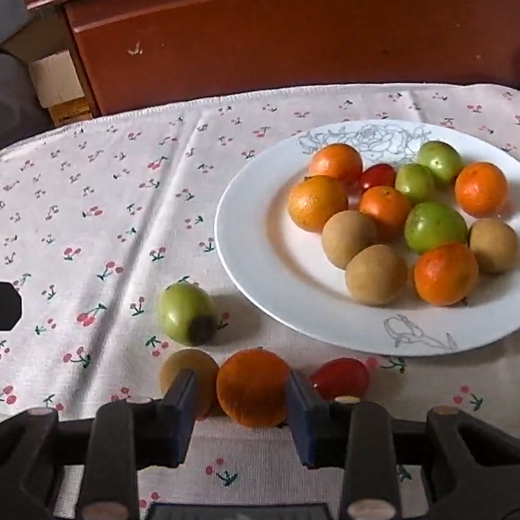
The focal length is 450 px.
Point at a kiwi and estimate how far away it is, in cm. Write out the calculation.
Location: (350, 231)
Endpoints: (325, 253), (369, 216)
Size in the image = sqrt((369 - 325)^2 + (253 - 216)^2) = 57 px
Physical size ≈ 2.9 cm
Depth = focal length * physical size / size in the image = 450 * 2.9 / 57 = 22.9 cm
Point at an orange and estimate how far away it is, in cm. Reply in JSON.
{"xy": [444, 273], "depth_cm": 18.5}
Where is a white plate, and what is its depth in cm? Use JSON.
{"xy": [279, 267], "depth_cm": 23.3}
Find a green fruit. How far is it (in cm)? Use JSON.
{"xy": [434, 223], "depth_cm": 20.5}
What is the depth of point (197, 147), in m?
0.36
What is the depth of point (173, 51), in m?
0.38
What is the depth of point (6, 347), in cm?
24.1
